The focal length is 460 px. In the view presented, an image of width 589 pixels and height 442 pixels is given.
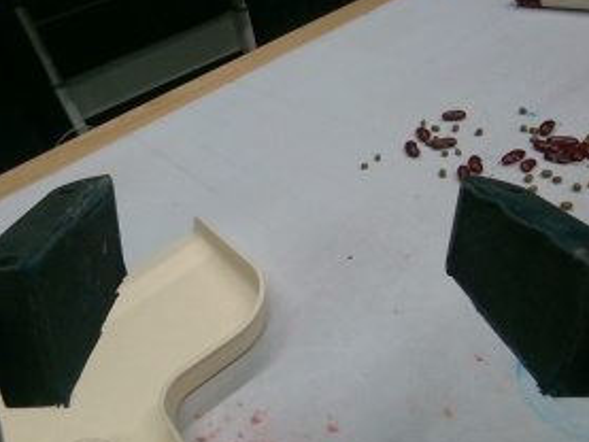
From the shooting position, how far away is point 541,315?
8.5 cm

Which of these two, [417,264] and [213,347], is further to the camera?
[417,264]

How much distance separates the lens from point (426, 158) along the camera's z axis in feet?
1.041

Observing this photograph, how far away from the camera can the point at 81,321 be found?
8.4 centimetres

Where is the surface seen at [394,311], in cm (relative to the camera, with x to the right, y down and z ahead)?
(4.8, 4.4, 22.5)

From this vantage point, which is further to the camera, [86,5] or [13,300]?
[86,5]

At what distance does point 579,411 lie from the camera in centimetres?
17.7

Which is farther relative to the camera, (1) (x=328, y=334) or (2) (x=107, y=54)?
(2) (x=107, y=54)

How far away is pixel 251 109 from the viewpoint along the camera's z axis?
1.389ft

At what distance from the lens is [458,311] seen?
0.721ft

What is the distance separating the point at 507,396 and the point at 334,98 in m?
0.287

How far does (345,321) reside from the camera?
22.4 cm

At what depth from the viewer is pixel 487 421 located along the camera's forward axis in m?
0.179

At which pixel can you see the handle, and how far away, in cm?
(120, 404), 20.6 cm

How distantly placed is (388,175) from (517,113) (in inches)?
4.35

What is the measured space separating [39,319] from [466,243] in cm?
8.8

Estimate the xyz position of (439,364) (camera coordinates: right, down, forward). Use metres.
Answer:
(0.062, 0.062, 0.200)

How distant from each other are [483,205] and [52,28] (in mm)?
1677
